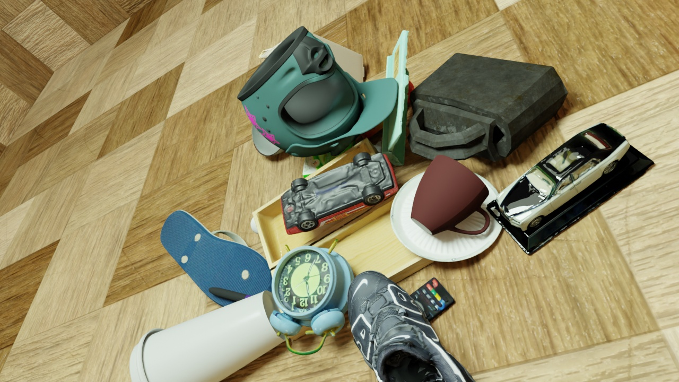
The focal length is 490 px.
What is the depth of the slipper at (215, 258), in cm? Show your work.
Edge pixels: (172, 213), (253, 295)
True size across the view ≈ 21.5 cm
Apparent size = √((253 - 172)² + (295 - 213)²) = 115 px
Distance = focal length × true size / apparent size = 490 × 21.5 / 115 = 91.6 cm
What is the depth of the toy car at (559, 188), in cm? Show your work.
Edge pixels: (503, 228), (627, 140)
True size across the view ≈ 19.1 cm
Apparent size = √((627 - 503)² + (228 - 140)²) = 152 px
Distance = focal length × true size / apparent size = 490 × 19.1 / 152 = 61.6 cm
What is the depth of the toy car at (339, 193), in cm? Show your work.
Edge pixels: (282, 213), (393, 168)
True size across the view ≈ 18.6 cm
Apparent size = √((393 - 282)² + (213 - 168)²) = 120 px
Distance = focal length × true size / apparent size = 490 × 18.6 / 120 = 76.0 cm
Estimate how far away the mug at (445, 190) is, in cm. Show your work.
Edge pixels: (414, 194), (489, 193)
True size across the view ≈ 9.9 cm
Apparent size = √((489 - 414)² + (194 - 193)²) = 75 px
Distance = focal length × true size / apparent size = 490 × 9.9 / 75 = 64.7 cm
